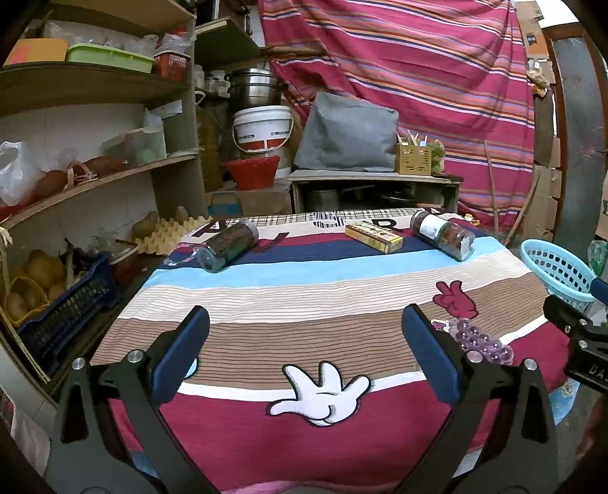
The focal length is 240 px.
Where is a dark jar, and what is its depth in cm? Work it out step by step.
Location: (228, 247)
Edges: (218, 232), (236, 258)
Apparent size = sqrt((236 - 218)^2 + (258 - 232)^2) = 32 px
Actual size: about 5.9 cm
Depth = focal length * actual size / apparent size = 240 * 5.9 / 32 = 44.2 cm
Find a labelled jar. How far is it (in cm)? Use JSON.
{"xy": [443, 236], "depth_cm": 39.0}
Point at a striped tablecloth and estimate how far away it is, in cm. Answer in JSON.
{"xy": [304, 300], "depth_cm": 31.4}
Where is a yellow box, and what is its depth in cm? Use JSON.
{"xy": [374, 233], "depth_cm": 45.4}
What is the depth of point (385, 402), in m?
0.16
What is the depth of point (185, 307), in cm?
30.1
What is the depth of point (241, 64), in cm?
105.8
